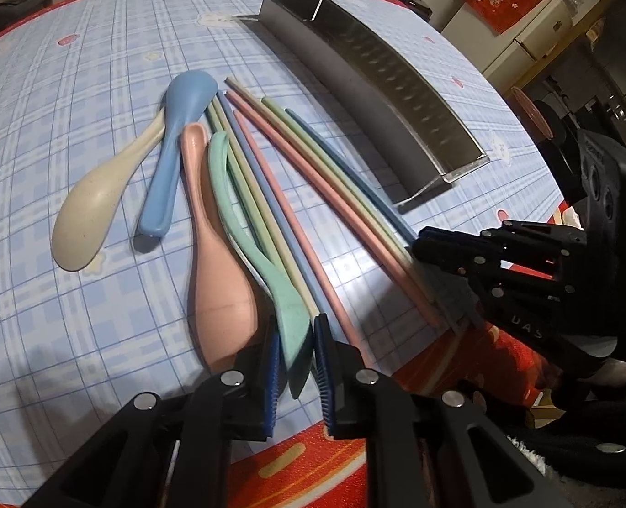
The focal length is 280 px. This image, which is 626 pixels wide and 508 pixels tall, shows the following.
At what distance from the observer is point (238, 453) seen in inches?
4.40

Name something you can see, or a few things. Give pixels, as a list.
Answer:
- white cabinet (520,31)

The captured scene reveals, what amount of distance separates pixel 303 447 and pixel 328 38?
0.40m

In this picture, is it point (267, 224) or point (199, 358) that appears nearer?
point (199, 358)

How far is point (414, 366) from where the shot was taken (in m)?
0.16

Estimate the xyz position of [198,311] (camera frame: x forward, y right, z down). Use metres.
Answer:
(0.118, -0.052, 0.026)

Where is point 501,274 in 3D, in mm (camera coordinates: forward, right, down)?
(133, 108, 12)

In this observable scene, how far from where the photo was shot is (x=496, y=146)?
0.33 metres

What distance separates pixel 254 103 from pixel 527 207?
0.36 meters

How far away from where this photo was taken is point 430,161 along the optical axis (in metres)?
0.17

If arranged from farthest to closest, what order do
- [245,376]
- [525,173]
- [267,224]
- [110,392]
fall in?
[525,173] > [267,224] > [110,392] > [245,376]

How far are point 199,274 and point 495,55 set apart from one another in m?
1.98

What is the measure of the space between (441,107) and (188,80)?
0.725ft

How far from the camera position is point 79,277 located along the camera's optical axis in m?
0.11

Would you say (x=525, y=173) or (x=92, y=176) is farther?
(x=525, y=173)

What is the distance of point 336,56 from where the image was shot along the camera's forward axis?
0.19 metres

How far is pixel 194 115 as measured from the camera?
15.5 centimetres

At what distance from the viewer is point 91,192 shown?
4.34 inches
